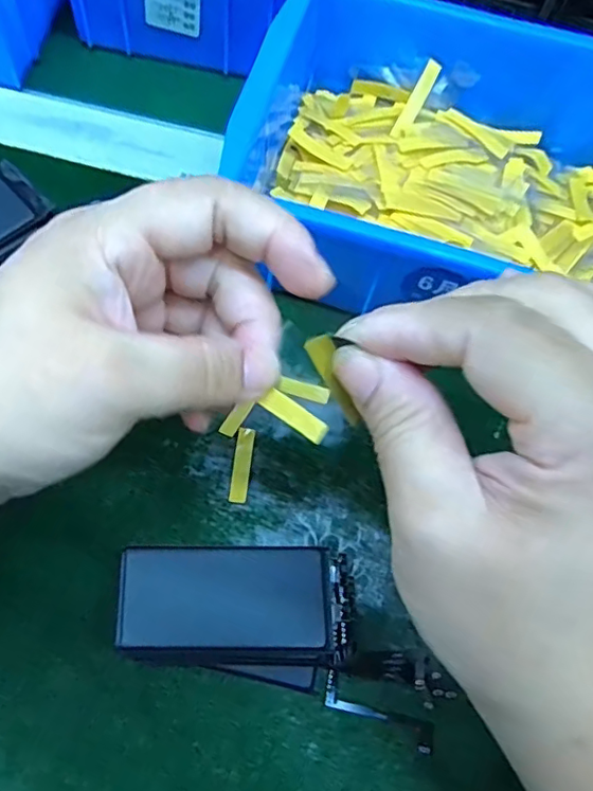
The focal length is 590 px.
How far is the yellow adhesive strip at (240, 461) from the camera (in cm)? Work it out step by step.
Endpoints: (246, 428), (236, 504)
Real size ~ 3.4 cm
Size in the image = sqrt((246 - 236)**2 + (504 - 428)**2) = 77 px
Depth = focal length * real size / size in the image = 590 * 3.4 / 77 = 26.1 cm
